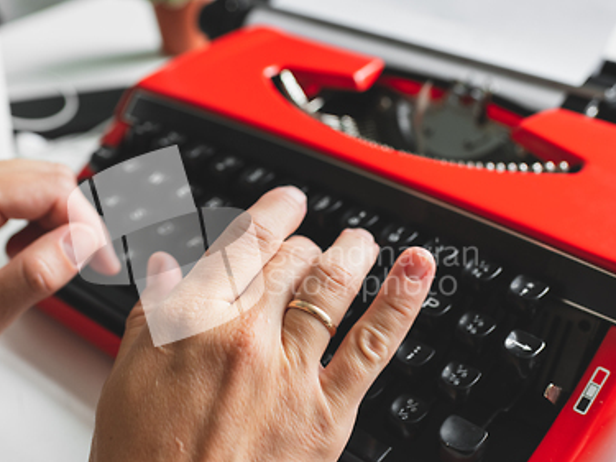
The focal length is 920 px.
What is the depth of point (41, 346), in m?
0.43
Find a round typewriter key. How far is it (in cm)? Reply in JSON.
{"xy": [462, 443], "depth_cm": 33.9}
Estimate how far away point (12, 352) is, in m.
0.43
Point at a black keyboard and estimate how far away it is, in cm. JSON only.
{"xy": [459, 331], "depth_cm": 35.8}
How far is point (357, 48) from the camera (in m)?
0.50
